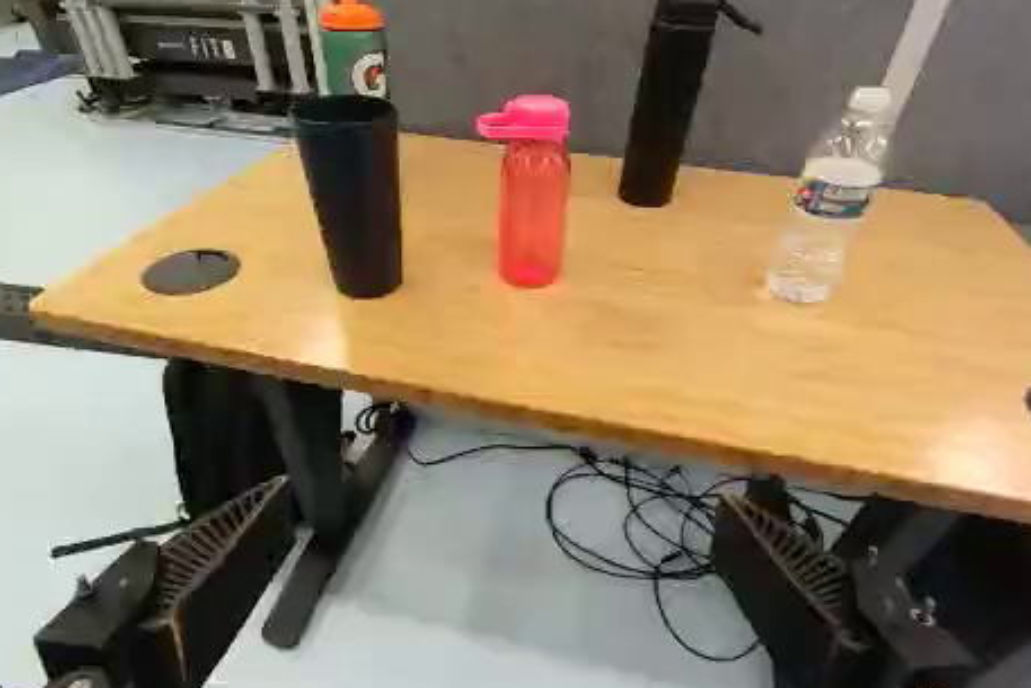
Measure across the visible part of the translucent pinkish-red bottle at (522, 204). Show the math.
Actual size: about 17.5 cm
Opposite edges: (522, 95), (522, 287)
Apparent size = 287 - 95 = 192 px
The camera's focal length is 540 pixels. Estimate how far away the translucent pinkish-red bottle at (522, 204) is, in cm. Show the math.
Depth = focal length * actual size / apparent size = 540 * 17.5 / 192 = 49.2 cm
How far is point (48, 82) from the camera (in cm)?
372.9
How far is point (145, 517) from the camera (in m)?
1.150
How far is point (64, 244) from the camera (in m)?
2.019
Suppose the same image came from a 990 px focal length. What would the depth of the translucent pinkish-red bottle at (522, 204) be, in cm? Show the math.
Depth = focal length * actual size / apparent size = 990 * 17.5 / 192 = 90.2 cm
